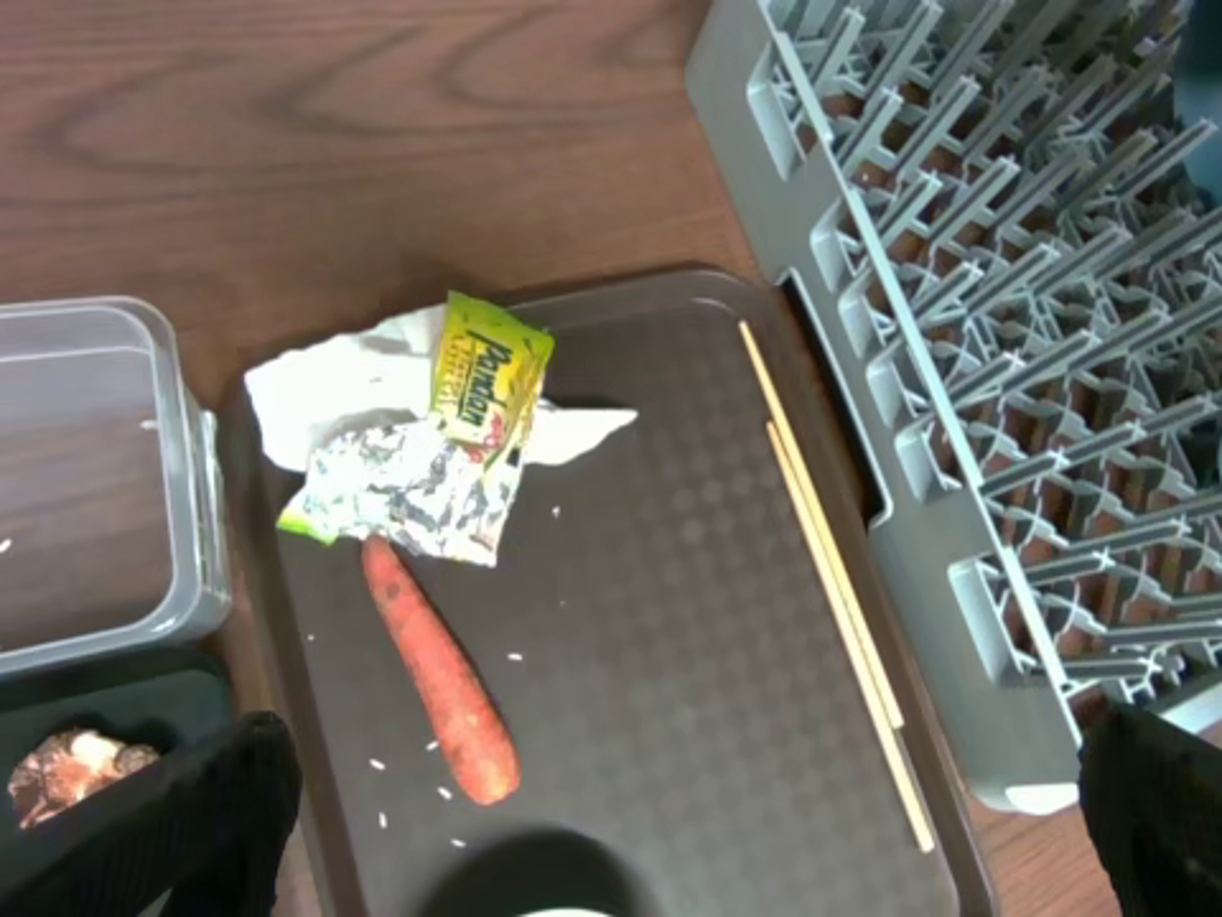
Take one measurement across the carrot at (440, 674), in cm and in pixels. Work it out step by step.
Real size ~ 13.4 cm
Endpoints: (372, 537), (503, 799)
Size in pixels = sqrt((503 - 372)**2 + (799 - 537)**2) = 293 px
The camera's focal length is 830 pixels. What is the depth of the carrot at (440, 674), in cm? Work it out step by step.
Depth = focal length * real size / size in pixels = 830 * 13.4 / 293 = 38.0 cm
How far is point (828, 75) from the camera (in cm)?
50.5
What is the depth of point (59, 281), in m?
0.401
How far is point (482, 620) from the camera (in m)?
0.403
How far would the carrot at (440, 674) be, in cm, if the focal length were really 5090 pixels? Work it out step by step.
Depth = focal length * real size / size in pixels = 5090 * 13.4 / 293 = 232.8 cm
